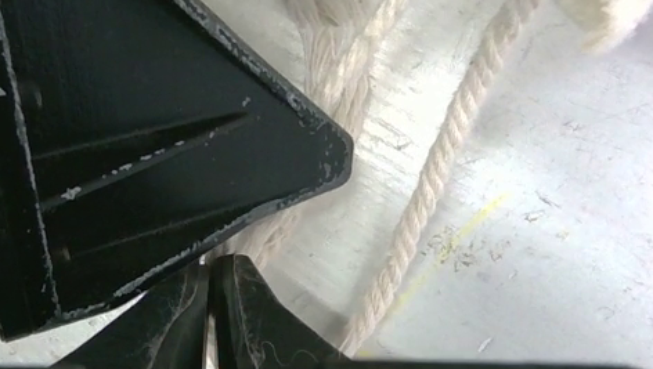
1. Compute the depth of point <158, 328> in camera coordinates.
9.1 cm
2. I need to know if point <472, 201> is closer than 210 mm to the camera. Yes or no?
Yes
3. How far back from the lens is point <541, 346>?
16.3 cm
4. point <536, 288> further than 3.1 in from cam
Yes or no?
Yes
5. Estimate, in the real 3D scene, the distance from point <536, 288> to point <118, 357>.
11.8 cm
